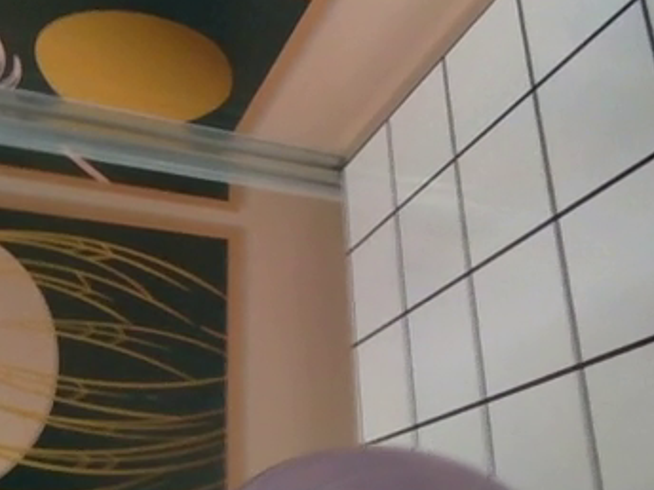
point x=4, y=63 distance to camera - 27.7 in
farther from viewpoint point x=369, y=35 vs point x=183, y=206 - point x=183, y=206
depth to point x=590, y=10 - 19.3 in
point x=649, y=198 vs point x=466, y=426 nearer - point x=649, y=198
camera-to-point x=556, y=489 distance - 17.8 in
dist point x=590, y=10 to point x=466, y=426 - 11.8 in
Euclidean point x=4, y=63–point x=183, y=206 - 8.5 in
